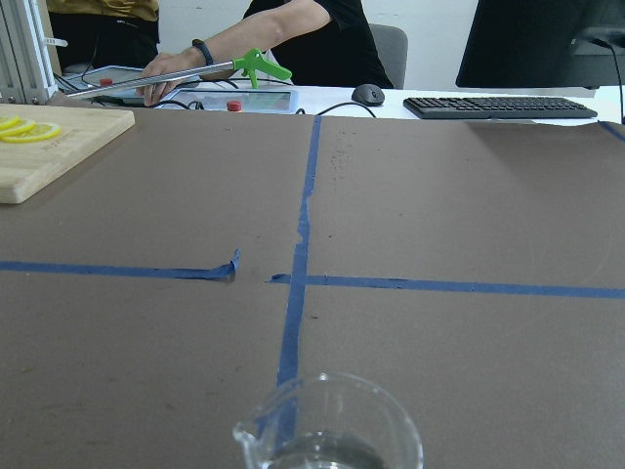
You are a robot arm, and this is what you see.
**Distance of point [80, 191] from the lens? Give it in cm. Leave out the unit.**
40.1

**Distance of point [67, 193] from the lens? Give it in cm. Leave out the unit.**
39.6

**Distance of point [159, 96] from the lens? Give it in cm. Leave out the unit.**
97.3

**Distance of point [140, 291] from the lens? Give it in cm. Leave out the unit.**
28.1

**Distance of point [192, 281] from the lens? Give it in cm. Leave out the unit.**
29.2

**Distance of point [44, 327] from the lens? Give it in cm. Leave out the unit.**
25.0

